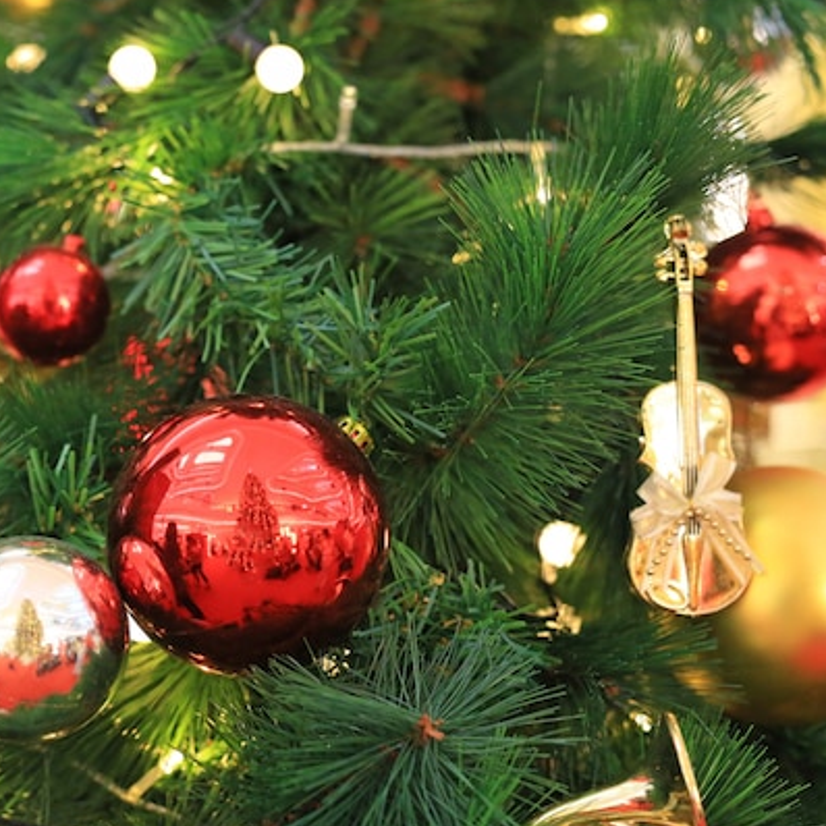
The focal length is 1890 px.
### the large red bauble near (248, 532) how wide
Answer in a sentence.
It measures about 9.8 cm.

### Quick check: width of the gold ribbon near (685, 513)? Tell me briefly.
The gold ribbon near (685, 513): about 4.9 cm.

